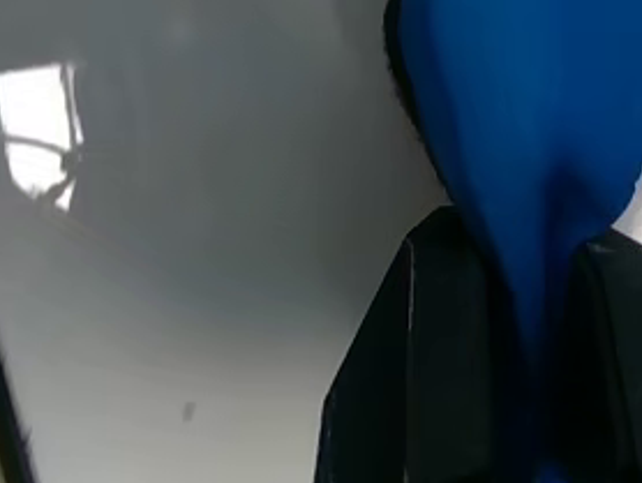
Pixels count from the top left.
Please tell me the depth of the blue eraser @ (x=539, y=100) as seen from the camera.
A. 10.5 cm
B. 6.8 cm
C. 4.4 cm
A
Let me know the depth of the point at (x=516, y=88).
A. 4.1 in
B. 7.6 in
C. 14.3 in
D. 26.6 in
A
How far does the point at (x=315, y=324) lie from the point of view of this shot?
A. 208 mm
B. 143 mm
B
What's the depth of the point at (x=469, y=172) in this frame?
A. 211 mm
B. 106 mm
B
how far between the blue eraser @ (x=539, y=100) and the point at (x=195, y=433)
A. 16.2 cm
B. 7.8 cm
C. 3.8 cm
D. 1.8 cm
B
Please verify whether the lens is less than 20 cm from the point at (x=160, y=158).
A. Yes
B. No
A
